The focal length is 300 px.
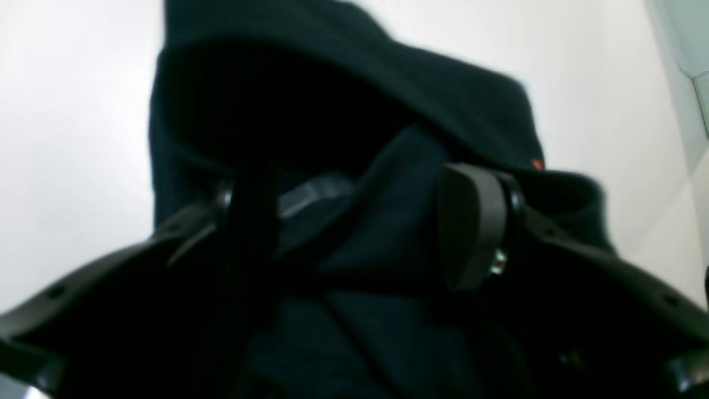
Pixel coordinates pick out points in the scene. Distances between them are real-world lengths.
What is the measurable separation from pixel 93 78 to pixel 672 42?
0.591m

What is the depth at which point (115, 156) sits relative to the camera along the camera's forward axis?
0.136 m

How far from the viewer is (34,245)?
0.120 metres

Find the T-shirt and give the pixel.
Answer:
(387, 221)

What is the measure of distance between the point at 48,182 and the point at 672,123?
1.737 ft

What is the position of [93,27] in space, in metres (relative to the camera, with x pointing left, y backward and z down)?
(0.130, -0.143, -0.085)

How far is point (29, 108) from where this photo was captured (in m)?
0.128

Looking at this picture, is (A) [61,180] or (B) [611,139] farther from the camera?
(B) [611,139]

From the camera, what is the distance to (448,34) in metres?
0.225

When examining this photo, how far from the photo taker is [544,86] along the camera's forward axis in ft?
0.845

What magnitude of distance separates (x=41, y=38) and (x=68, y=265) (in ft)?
0.346

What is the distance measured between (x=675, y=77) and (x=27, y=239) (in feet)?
1.946

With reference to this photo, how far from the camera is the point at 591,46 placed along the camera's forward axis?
299mm

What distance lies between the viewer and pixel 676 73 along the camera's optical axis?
1.177 feet

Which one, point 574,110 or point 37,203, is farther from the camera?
point 574,110

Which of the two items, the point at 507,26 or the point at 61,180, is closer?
the point at 61,180

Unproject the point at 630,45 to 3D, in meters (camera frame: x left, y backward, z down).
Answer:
(-0.301, -0.330, -0.175)

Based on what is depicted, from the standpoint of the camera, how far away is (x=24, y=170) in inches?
4.86
